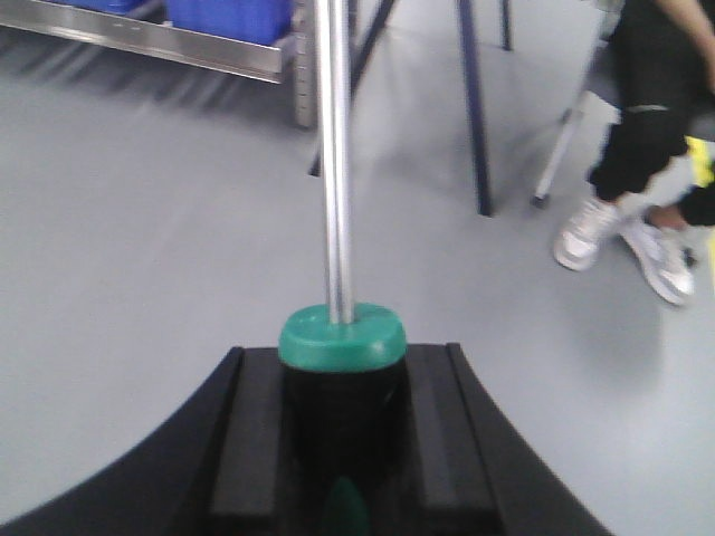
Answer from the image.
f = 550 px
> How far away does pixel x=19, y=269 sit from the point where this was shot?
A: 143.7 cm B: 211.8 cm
A
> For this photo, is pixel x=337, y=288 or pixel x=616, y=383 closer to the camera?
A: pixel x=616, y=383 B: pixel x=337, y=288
B
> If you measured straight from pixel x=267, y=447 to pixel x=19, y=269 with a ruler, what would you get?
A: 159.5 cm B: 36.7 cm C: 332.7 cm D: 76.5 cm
A
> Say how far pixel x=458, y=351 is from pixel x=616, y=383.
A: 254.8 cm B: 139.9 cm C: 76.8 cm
B
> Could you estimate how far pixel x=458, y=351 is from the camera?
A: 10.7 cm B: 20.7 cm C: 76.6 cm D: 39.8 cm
A
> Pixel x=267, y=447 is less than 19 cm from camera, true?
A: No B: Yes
B
